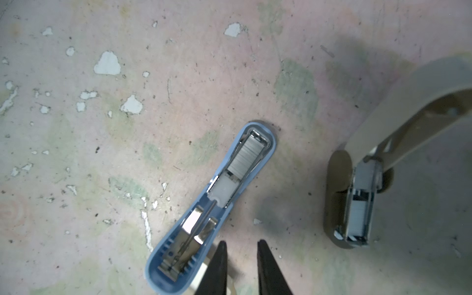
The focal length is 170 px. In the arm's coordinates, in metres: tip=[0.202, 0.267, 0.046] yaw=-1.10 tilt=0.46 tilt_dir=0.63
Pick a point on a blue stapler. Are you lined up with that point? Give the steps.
Blue stapler: at (219, 194)
Going straight down, the gripper lands at: (241, 222)
Error right in the image ≈ -0.016 m
Error up in the image ≈ 0.022 m
Image right, in the arm's axes = (cos(yaw), sin(yaw)) = (cos(-1.10), sin(-1.10)) = (0.454, -0.891)
Image up, in the arm's axes = (-sin(yaw), cos(yaw)) = (0.891, 0.454)
Move = error right × image right + error up × image up = -0.016 × (0.454, -0.891) + 0.022 × (0.891, 0.454) = (0.012, 0.024) m
New position = tip + move = (0.202, 0.267) + (0.012, 0.024) = (0.214, 0.291) m
Length of the move = √(0.012² + 0.024²) = 0.027 m
Lined up (within 0.02 m)? 0.027 ≥ 0.02, so no
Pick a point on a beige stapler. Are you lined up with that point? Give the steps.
Beige stapler: at (337, 184)
Going straight down, the gripper lands at: (241, 222)
Error right in the image ≈ 0.066 m
Error up in the image ≈ 0.032 m
Image right, in the arm's axes = (cos(yaw), sin(yaw)) = (cos(-1.10), sin(-1.10)) = (0.454, -0.891)
Image up, in the arm's axes = (-sin(yaw), cos(yaw)) = (0.891, 0.454)
Move = error right × image right + error up × image up = 0.066 × (0.454, -0.891) + 0.032 × (0.891, 0.454) = (0.058, -0.044) m
New position = tip + move = (0.202, 0.267) + (0.058, -0.044) = (0.260, 0.223) m
Length of the move = √(0.058² + (-0.044)²) = 0.073 m
Lined up (within 0.02 m)? 0.073 ≥ 0.02, so no
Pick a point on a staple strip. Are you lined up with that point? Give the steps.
Staple strip: at (246, 155)
Going straight down, the gripper lands at: (241, 222)
Error right in the image ≈ 0.004 m
Error up in the image ≈ 0.048 m
Image right, in the arm's axes = (cos(yaw), sin(yaw)) = (cos(-1.10), sin(-1.10)) = (0.454, -0.891)
Image up, in the arm's axes = (-sin(yaw), cos(yaw)) = (0.891, 0.454)
Move = error right × image right + error up × image up = 0.004 × (0.454, -0.891) + 0.048 × (0.891, 0.454) = (0.045, 0.018) m
New position = tip + move = (0.202, 0.267) + (0.045, 0.018) = (0.247, 0.285) m
Length of the move = √(0.045² + 0.018²) = 0.048 m
Lined up (within 0.02 m)? 0.048 ≥ 0.02, so no
